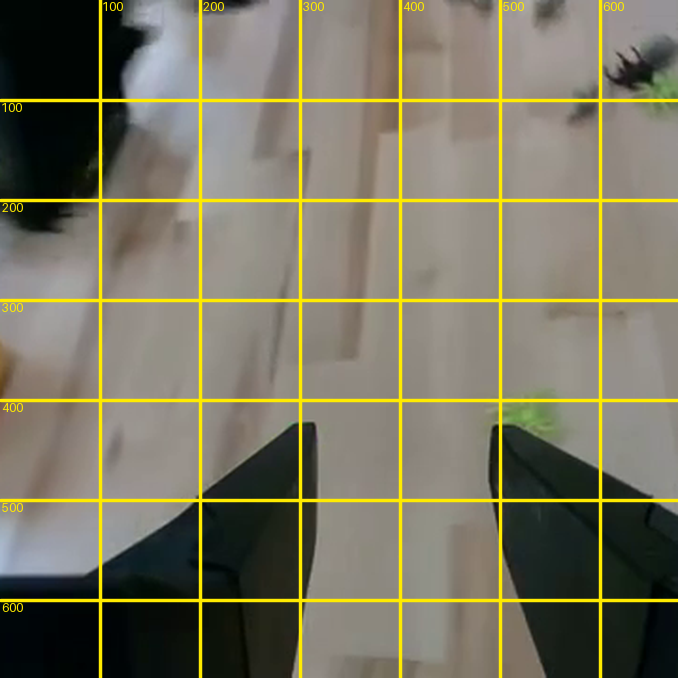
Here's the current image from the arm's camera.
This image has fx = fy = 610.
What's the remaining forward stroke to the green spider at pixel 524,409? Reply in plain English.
Along the tool axis, the green spider at pixel 524,409 sits beyond the tool tip by 133 mm.

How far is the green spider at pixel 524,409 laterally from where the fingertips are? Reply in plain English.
I need to move sideways to line up with the green spider at pixel 524,409, and the move is 62 mm to the right.

